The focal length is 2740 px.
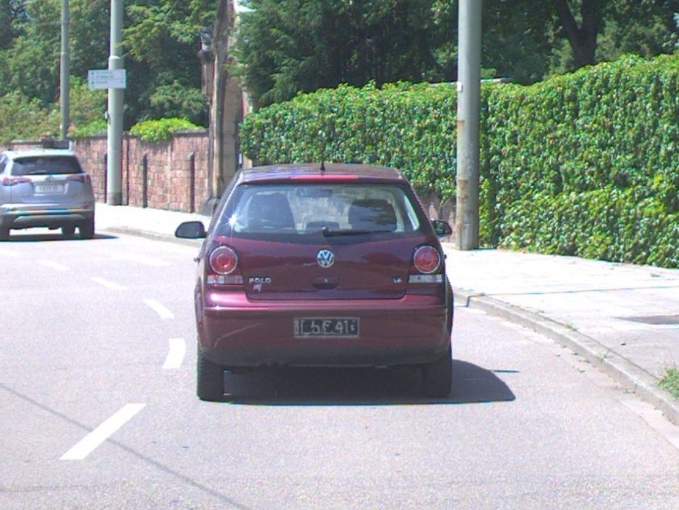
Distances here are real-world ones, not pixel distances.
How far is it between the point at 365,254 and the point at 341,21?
36393 millimetres

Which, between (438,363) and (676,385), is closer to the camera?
(438,363)

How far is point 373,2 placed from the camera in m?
51.6

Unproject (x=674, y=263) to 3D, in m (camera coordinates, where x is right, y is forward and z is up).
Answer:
(3.96, 32.33, -0.09)

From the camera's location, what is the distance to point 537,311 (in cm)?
2514

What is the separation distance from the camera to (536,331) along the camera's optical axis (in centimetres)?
2392

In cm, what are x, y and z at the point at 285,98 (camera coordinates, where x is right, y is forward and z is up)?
(-103, 5299, 300)

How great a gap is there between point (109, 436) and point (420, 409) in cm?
235

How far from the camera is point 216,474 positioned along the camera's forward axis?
13.7 m

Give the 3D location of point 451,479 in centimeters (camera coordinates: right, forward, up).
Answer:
(54, 1338, -108)

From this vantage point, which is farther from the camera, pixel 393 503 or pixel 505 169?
pixel 505 169

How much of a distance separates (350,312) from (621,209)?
701 inches

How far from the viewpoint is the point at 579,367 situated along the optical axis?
65.5ft

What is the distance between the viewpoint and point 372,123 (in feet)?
154

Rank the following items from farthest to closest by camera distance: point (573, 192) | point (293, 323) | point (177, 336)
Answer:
1. point (573, 192)
2. point (177, 336)
3. point (293, 323)

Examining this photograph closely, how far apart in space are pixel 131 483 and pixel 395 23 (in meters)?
37.1

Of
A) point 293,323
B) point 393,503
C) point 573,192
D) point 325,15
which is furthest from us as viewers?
point 325,15

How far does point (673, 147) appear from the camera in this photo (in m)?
32.1

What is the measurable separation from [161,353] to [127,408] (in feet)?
15.2

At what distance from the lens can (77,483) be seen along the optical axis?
1336cm

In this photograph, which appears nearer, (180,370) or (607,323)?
(180,370)

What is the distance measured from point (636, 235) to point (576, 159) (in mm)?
2698

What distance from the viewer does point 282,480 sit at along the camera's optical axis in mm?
13416
